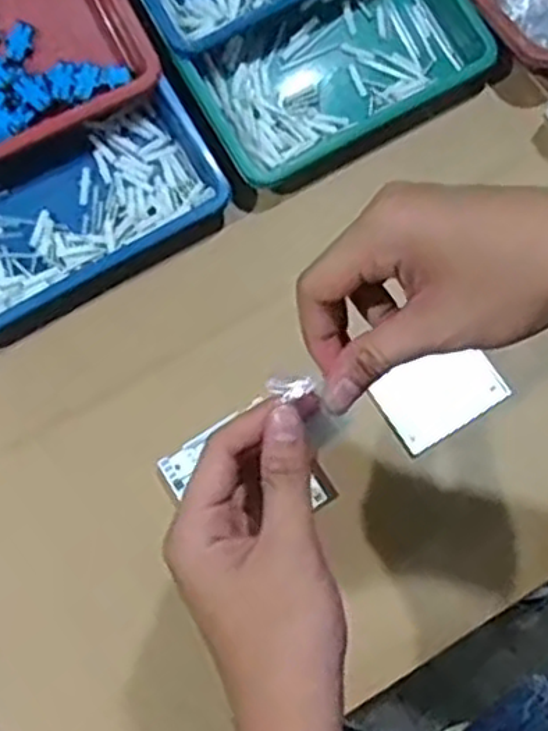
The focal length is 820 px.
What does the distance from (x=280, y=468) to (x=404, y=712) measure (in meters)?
0.94

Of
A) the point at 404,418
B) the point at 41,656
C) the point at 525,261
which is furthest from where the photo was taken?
the point at 404,418

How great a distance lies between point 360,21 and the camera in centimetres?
66.9

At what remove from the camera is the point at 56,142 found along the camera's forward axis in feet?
2.11

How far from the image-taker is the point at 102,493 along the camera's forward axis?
23.94 inches

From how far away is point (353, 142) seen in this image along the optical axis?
67.1 cm

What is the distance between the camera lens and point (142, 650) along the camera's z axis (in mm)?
576

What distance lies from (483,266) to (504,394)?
283mm

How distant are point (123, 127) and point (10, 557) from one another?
1.099 ft

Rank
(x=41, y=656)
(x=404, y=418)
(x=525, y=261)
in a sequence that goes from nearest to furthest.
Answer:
(x=525, y=261) < (x=41, y=656) < (x=404, y=418)

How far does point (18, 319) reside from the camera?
0.62 meters

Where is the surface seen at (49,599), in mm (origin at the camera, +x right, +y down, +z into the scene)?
(-149, 153, 560)

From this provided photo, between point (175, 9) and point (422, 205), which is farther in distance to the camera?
point (175, 9)

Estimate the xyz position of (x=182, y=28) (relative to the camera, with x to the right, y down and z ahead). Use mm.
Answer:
(-72, -267, 628)

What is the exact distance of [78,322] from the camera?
0.63m

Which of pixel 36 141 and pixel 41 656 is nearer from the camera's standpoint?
pixel 41 656

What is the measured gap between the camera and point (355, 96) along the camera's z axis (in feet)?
2.17

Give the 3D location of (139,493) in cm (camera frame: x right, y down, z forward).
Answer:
(-10.0, 9.3, 61.9)

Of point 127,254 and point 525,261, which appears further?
point 127,254

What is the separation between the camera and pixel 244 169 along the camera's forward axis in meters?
0.63

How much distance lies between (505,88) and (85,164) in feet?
1.17

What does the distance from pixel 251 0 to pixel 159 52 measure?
9.4cm

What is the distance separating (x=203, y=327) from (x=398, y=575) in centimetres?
23.8
